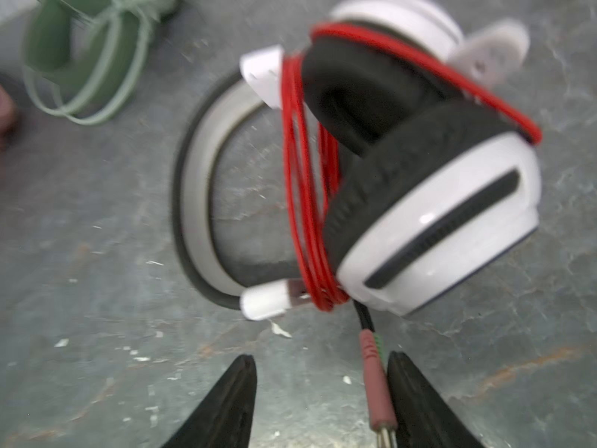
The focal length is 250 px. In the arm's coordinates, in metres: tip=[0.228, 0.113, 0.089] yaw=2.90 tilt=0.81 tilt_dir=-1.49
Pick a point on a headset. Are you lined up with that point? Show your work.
Headset: pixel (434, 204)
Where the gripper would land if lowered straight down: (355, 337)
Offset right in the image ≈ 0.046 m
Offset up in the image ≈ 0.049 m
Image right, in the arm's axes = (cos(yaw), sin(yaw)) = (cos(2.90), sin(2.90)) = (-0.971, 0.239)
Image up, in the arm's axes = (-sin(yaw), cos(yaw)) = (-0.239, -0.971)
Move = offset right · image right + offset up · image up = 0.046 · (-0.971, 0.239) + 0.049 · (-0.239, -0.971) = (-0.056, -0.037) m
New position = tip + move = (0.228, 0.113) + (-0.056, -0.037) = (0.172, 0.076) m
Distance to move = √((-0.056)² + (-0.037)²) = 0.067 m
Lined up (within 0.02 m)? 0.067 ≥ 0.02, so no
